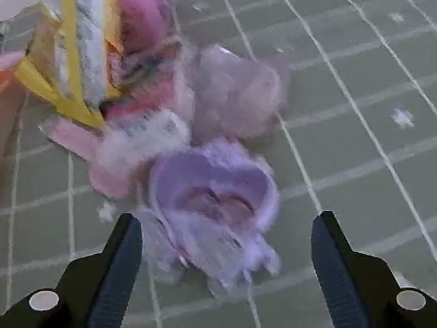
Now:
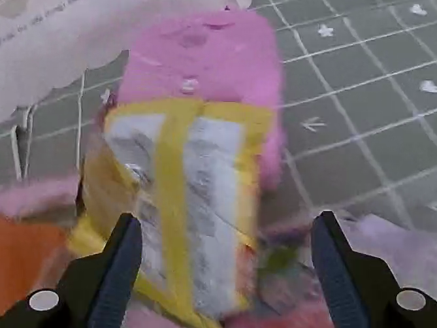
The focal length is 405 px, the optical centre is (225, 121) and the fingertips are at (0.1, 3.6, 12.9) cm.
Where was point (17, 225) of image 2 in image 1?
out of view
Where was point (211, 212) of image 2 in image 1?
[89, 22]
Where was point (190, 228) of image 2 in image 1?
[78, 36]
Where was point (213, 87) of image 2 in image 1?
out of view
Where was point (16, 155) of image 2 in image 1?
out of view
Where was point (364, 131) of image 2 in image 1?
[236, 8]
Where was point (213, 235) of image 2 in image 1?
[92, 39]
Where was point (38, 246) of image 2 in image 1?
out of view
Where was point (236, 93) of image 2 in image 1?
out of view
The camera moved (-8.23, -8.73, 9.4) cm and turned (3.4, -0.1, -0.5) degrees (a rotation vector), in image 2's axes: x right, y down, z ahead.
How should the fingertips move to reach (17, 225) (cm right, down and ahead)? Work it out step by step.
In image 1: out of view, so can't triangulate
Estimated depth ≈ 20.6 cm
Right of the camera ≈ -12.0 cm
Down from the camera ≈ 6.0 cm
Offset = (right, down, depth) − fingertips = (-12.0, 6.0, 20.6) − (0.1, 3.6, 12.9) = (-12.1, 2.4, 7.7) cm
Between the fingers? no
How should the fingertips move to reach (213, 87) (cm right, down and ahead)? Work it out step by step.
In image 1: out of view, so can't triangulate
Estimated depth ≈ 18.4 cm
Right of the camera = (x − centre x) × depth / focal length = (213 − 225) × 18.4 / 405 = -0.5 cm
Down from the camera = (y − centre y) × depth / focal length = (87 − 121) × 18.4 / 405 = -1.5 cm
Offset = (right, down, depth) − fingertips = (-0.5, -1.5, 18.4) − (0.1, 3.6, 12.9) = (-0.6, -5.1, 5.5) cm
Between the fingers? no
